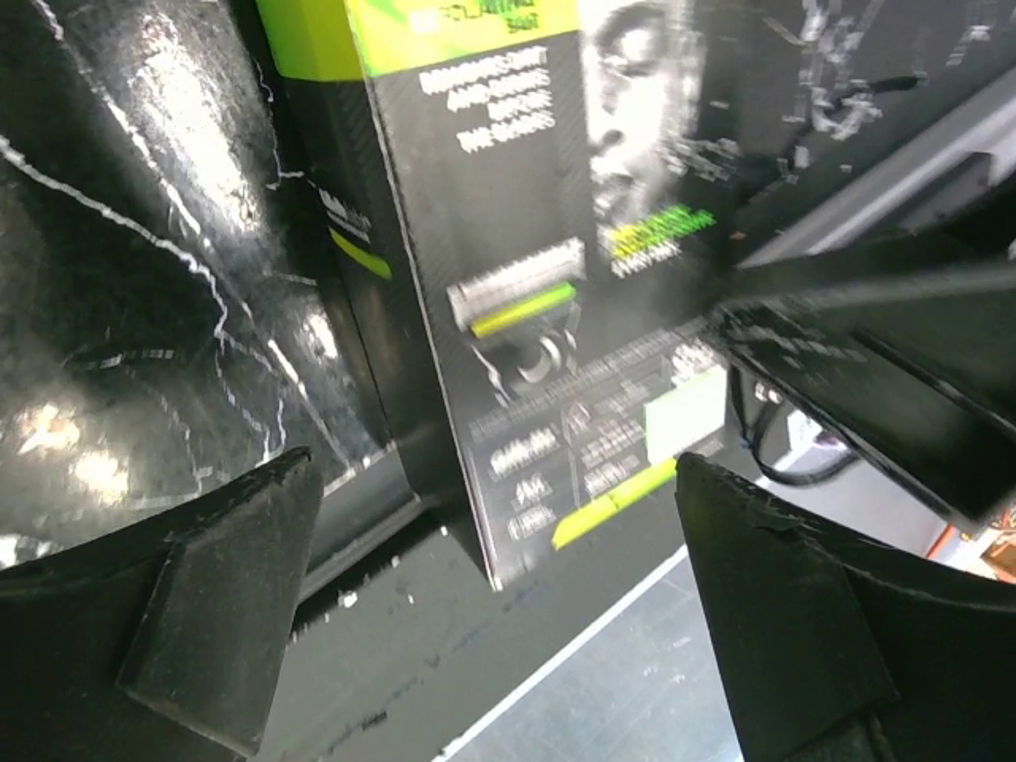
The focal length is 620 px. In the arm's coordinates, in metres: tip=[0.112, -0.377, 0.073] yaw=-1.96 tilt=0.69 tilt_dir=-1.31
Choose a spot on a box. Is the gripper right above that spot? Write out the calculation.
Box: at (524, 157)
Going straight down, the gripper lands at: (483, 450)
Offset right in the picture ≈ 0.010 m
Offset up in the picture ≈ 0.069 m
Picture right, in the arm's axes = (cos(yaw), sin(yaw)) = (cos(-1.96), sin(-1.96)) = (-0.379, -0.925)
Picture up, in the arm's axes = (-sin(yaw), cos(yaw)) = (0.925, -0.379)
Move = offset right × picture right + offset up × picture up = 0.010 × (-0.379, -0.925) + 0.069 × (0.925, -0.379) = (0.060, -0.035) m
Target = tip + move = (0.112, -0.377) + (0.060, -0.035) = (0.172, -0.412) m
Length of the move = √(0.060² + (-0.035)²) = 0.069 m
Lined up (within 0.02 m)? 0.069 ≥ 0.02, so no
